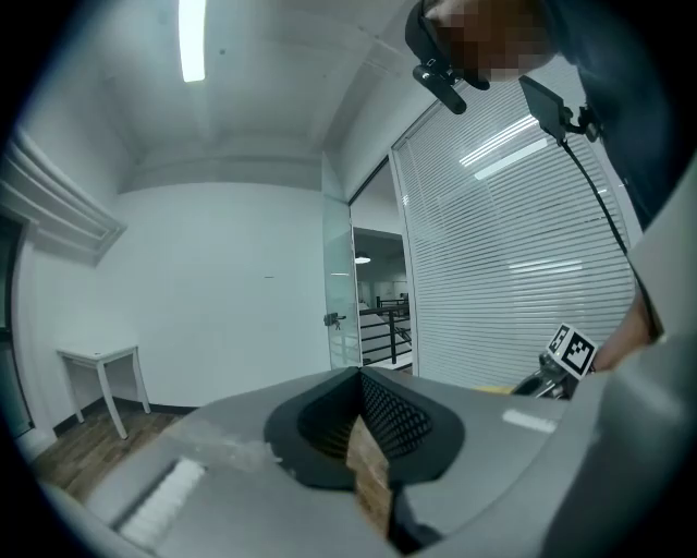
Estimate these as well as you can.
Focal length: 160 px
viewer distance to the surface at <461, 350>: 74 cm
the surface at <413, 180> camera distance: 100 cm
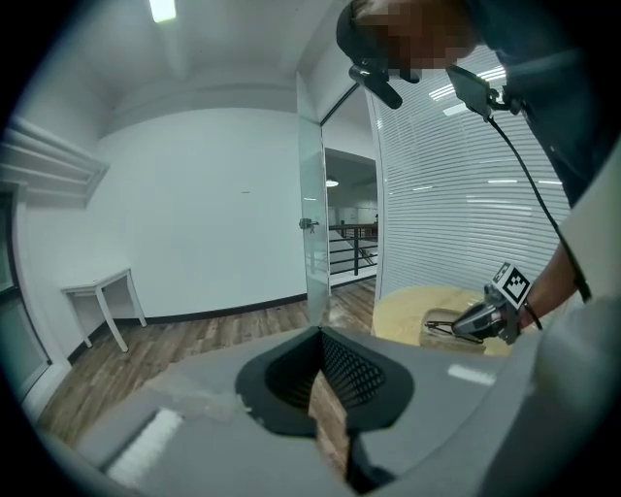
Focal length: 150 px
viewer distance to the surface at <247, 223>: 150 cm
the surface at <266, 207> camera distance: 155 cm
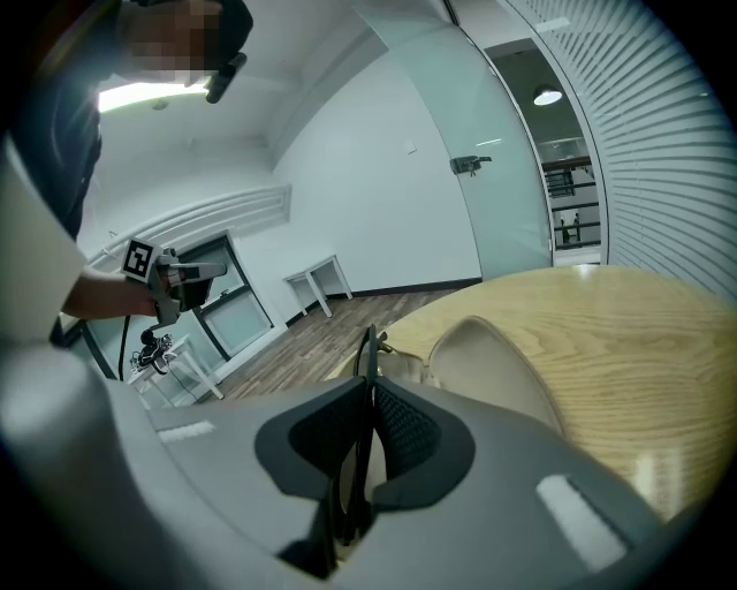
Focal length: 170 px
viewer distance to the surface at <356, 156>: 156 cm
the surface at <394, 289> camera distance: 219 cm
